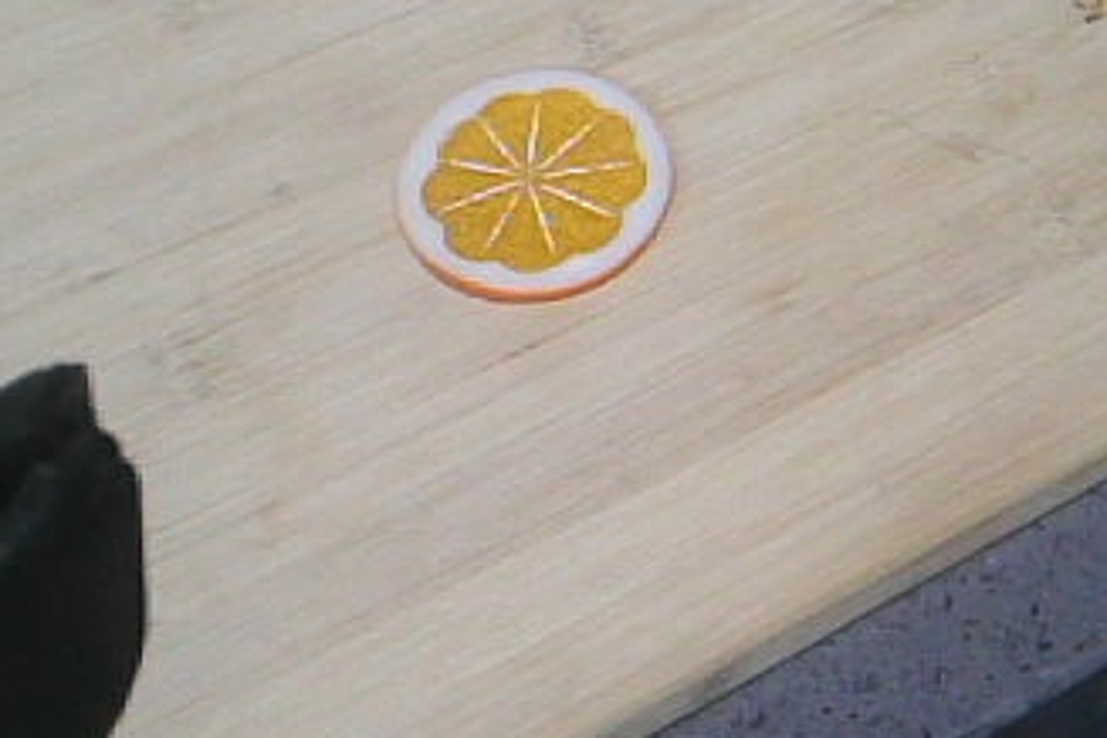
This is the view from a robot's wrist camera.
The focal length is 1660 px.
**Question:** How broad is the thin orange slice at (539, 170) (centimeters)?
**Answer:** about 5.6 centimeters

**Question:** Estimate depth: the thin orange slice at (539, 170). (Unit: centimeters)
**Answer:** about 34.9 centimeters

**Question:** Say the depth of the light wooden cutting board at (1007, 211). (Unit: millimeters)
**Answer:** about 344 millimeters

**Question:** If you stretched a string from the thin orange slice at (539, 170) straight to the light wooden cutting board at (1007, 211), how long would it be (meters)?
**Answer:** about 0.098 meters

